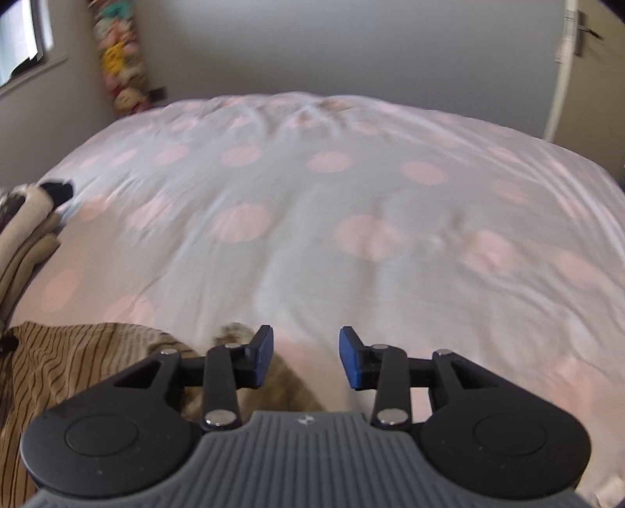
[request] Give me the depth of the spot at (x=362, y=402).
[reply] The depth is 20.2 centimetres.
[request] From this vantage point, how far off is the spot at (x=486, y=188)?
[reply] 38.3 centimetres.
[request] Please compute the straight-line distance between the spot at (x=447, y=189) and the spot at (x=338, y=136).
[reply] Looks like 22.9 centimetres.
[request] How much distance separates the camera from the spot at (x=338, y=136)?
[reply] Around 50.3 centimetres.
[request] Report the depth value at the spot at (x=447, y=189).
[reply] The depth is 38.1 centimetres.
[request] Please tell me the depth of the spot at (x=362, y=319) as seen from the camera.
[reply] Maybe 25.3 centimetres.
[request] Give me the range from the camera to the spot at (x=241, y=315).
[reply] Close to 26.0 centimetres.
